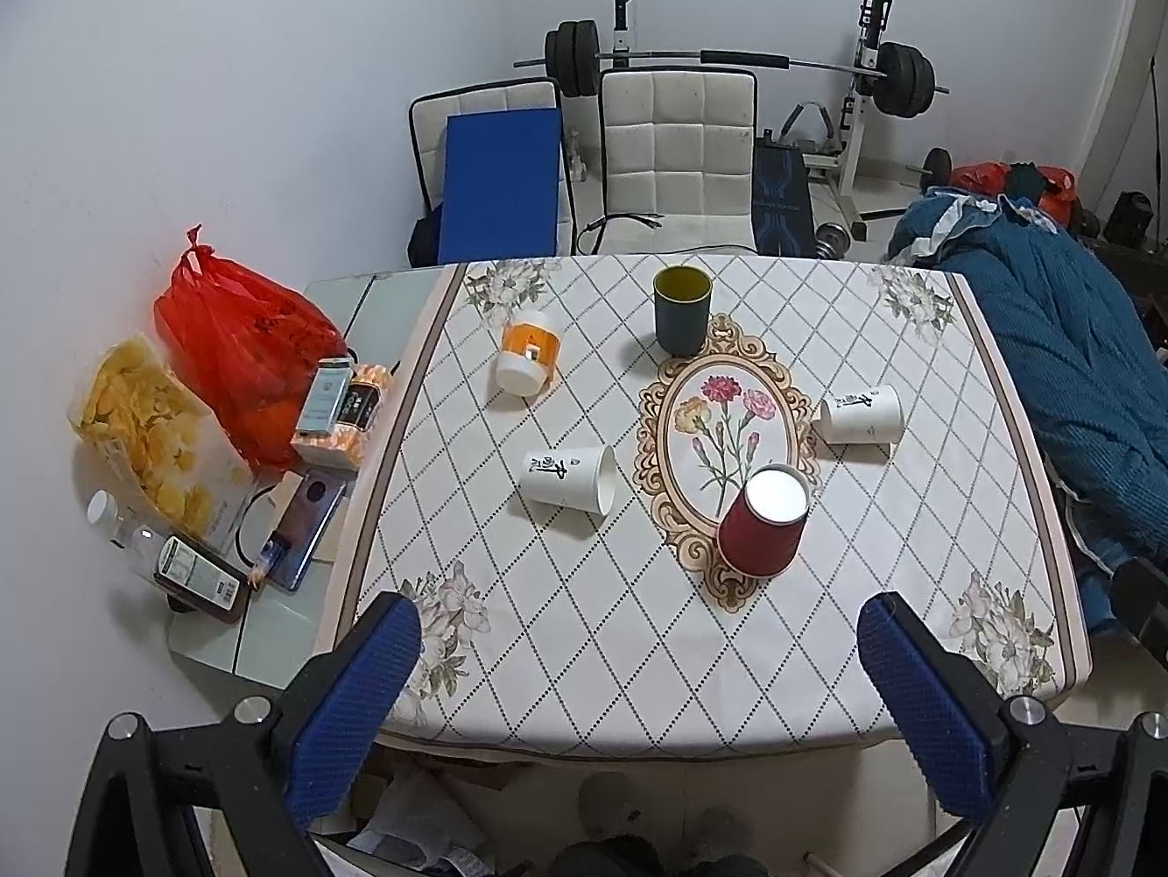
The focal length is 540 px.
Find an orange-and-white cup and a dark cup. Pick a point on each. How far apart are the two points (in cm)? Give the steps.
Orange-and-white cup: at (527, 355), depth ≈ 64.1 cm
Dark cup: at (683, 287), depth ≈ 66.4 cm
Offset across the image ≈ 21.3 cm
Depth offset = 66.4 - 64.1 = 2.3 cm
Total distance = sqrt(offset across the image^2 + depth offset^2) = sqrt(21.3^2 + 2.3^2) = 21.4 cm
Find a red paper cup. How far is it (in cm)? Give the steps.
Position in the image: (761, 529)
Edge pixels: (732, 503), (800, 537)
Apparent size = sqrt((800 - 732)^2 + (537 - 503)^2) = 76 px
True size ≈ 7.3 cm
Depth = focal length * true size / apparent size = 540 * 7.3 / 76 = 51.9 cm
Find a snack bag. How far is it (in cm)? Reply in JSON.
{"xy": [186, 449], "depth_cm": 48.6}
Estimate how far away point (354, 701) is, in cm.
8.1
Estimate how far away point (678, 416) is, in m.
0.659
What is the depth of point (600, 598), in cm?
53.6
